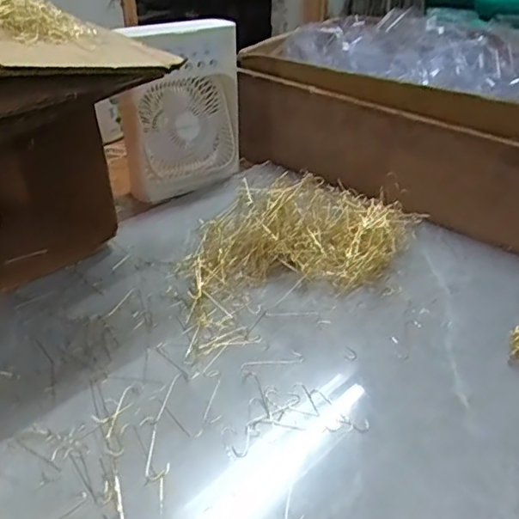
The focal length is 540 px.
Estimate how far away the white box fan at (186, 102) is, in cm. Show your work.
Opposite edges: (175, 22), (181, 195)
True size ≈ 27.3 cm
Size in the image = √((181 − 175)² + (195 − 22)²) = 173 px
Distance from the camera = focal length × true size / size in the image = 540 × 27.3 / 173 = 85.2 cm
